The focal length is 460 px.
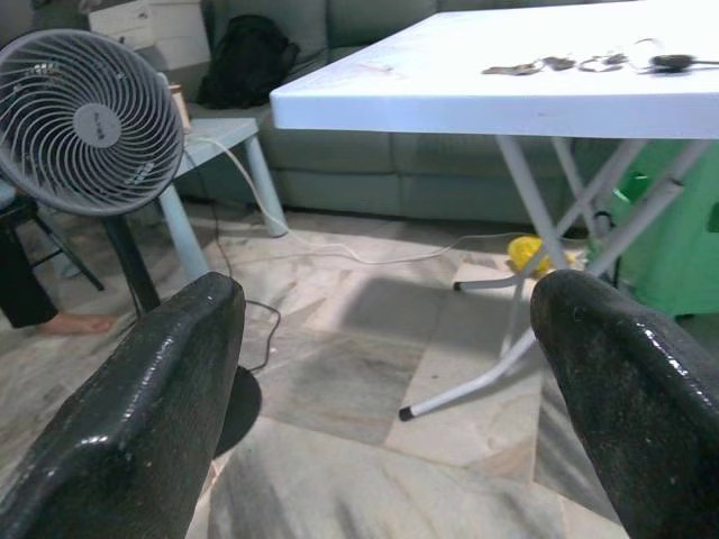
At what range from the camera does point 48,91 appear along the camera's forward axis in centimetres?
59.8

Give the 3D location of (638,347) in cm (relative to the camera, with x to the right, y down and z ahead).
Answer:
(4.2, 1.3, 6.8)

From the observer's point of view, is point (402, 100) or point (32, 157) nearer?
point (402, 100)

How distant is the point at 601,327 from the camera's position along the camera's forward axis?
2.95 inches

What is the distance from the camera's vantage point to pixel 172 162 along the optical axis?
71.5 cm

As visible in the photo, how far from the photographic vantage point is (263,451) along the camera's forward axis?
0.949 m

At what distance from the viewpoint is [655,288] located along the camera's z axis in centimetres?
98.1

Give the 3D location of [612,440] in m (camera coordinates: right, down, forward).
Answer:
(0.041, 0.029, 0.073)

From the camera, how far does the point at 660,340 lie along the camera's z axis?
6.7 centimetres

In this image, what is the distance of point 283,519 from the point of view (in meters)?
0.832

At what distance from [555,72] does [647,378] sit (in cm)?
45.8

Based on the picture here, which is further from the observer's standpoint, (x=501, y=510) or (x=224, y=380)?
(x=501, y=510)

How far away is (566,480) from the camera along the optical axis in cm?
82.4

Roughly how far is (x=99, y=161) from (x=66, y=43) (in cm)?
15.4

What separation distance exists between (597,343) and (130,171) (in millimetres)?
725

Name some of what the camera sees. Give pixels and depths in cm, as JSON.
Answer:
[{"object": "keys", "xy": [595, 62], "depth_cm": 46.1}]

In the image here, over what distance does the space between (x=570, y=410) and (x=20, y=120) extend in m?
0.716

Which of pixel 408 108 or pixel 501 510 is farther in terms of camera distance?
pixel 501 510
